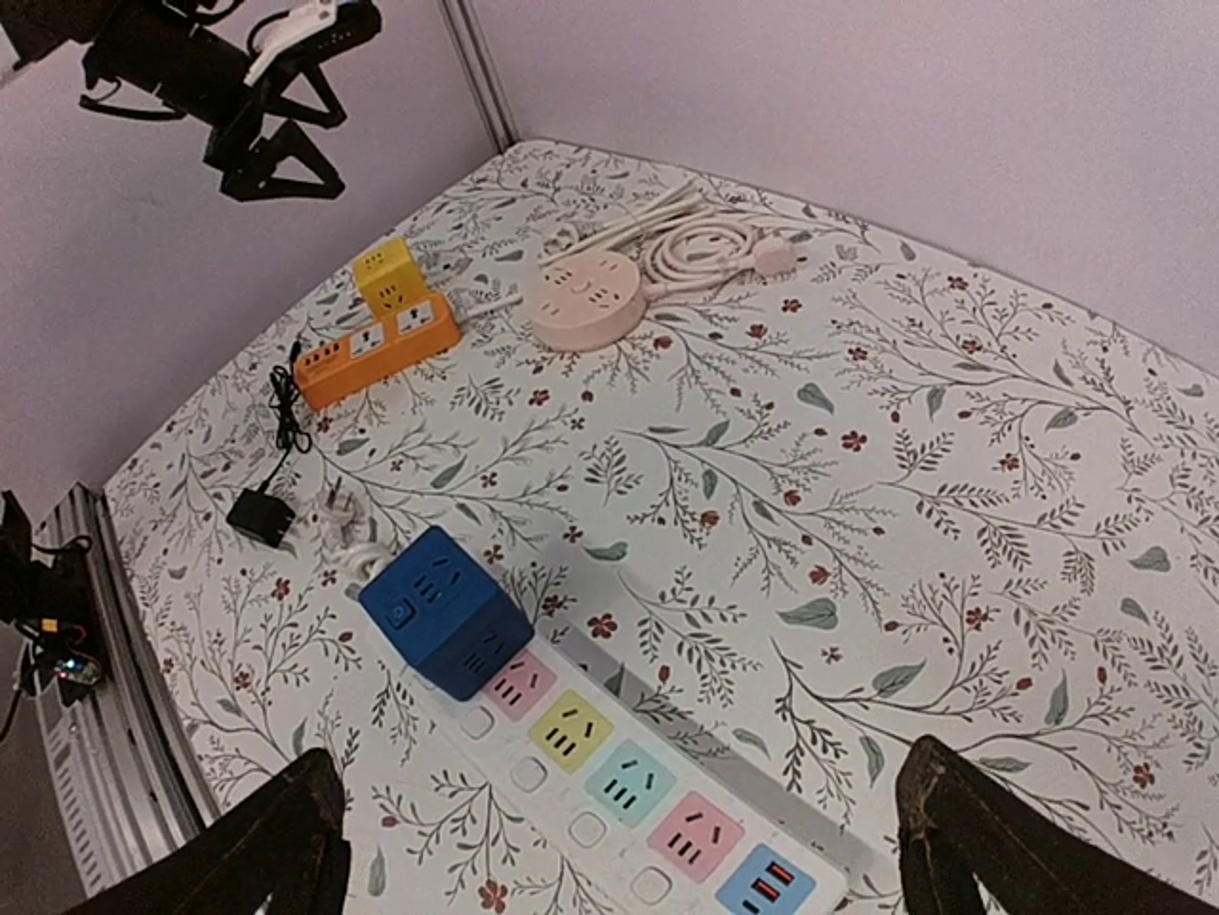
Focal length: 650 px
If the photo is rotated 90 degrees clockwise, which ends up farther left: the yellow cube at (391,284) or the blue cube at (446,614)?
the blue cube
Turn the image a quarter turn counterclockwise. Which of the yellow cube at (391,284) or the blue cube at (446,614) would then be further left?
the yellow cube
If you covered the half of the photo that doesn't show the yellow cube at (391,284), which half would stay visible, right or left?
left
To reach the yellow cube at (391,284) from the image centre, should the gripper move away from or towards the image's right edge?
away from
